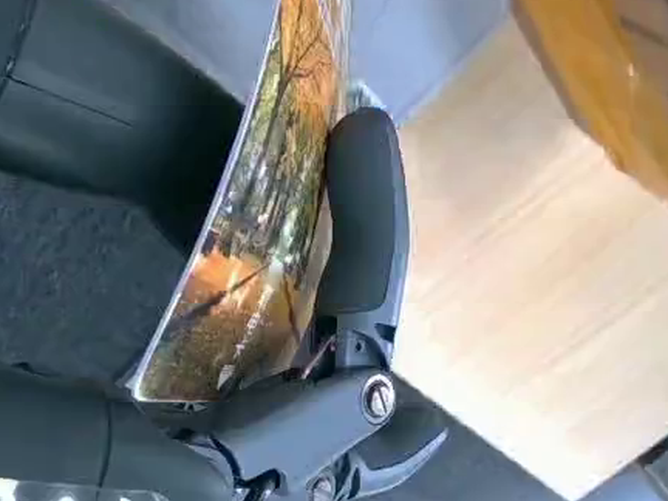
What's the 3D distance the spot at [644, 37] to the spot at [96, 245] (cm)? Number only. 105.6
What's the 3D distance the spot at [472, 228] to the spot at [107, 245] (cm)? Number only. 92.7
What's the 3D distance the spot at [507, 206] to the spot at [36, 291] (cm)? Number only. 100.7
